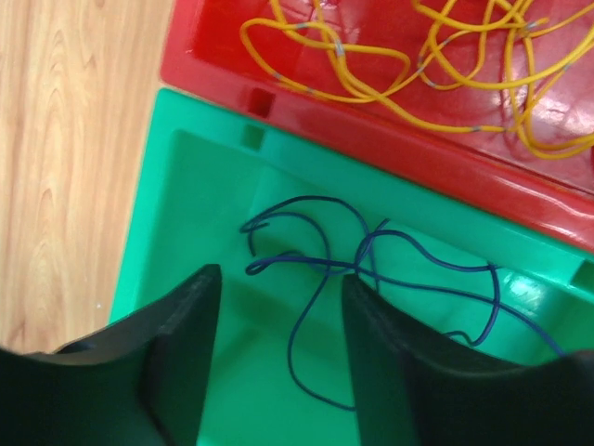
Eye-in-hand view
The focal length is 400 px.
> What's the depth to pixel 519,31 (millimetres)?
145 mm
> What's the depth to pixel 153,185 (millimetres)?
126 mm
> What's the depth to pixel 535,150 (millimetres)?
151 mm
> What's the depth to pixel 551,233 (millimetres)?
92 mm
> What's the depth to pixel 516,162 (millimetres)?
154 mm
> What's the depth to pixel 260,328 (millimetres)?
205 mm
